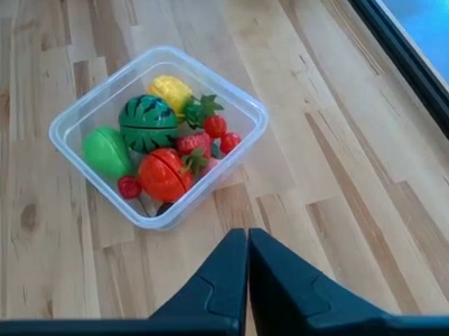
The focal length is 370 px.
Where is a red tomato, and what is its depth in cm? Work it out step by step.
Position in the image: (165, 180)
Edges: (143, 189), (181, 164)
Size in pixels = √((181 - 143)² + (189 - 164)²) = 45 px
Physical size ≈ 4.6 cm
Distance = focal length · physical size / size in pixels = 370 · 4.6 / 45 = 37.8 cm
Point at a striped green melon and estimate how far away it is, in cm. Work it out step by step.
Position in the image: (147, 118)
Edges: (120, 130), (175, 115)
Size in pixels = √((175 - 120)² + (130 - 115)²) = 57 px
Physical size ≈ 5.9 cm
Distance = focal length · physical size / size in pixels = 370 · 5.9 / 57 = 38.3 cm
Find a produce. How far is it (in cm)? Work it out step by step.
Position in the image: (104, 148)
Edges: (93, 130), (117, 177)
Size in pixels = √((117 - 93)² + (177 - 130)²) = 53 px
Physical size ≈ 5.6 cm
Distance = focal length · physical size / size in pixels = 370 · 5.6 / 53 = 39.1 cm
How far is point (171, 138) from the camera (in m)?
0.375
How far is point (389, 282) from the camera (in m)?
0.344
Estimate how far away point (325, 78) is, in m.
0.460
